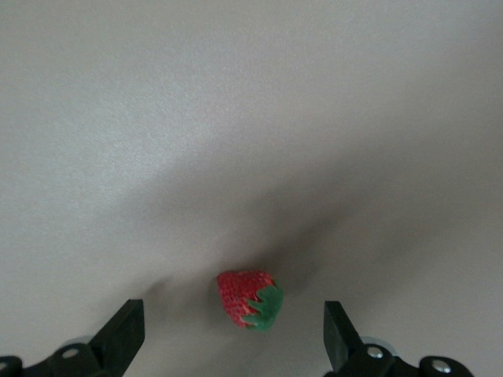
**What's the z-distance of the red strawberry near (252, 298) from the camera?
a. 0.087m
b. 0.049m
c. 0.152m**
c.

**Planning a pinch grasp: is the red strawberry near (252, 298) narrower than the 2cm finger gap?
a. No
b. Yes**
a.

